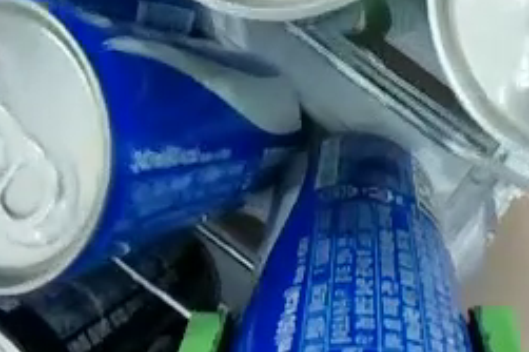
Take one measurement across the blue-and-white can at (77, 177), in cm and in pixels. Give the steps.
Physical span: about 4.5 cm
Opposite edges: (52, 278), (115, 26)
Apparent span = sqrt((115 - 52)^2 + (278 - 26)^2) = 260 px
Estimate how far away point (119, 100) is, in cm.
12.1
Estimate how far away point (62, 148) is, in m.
0.118
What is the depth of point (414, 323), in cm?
12.1
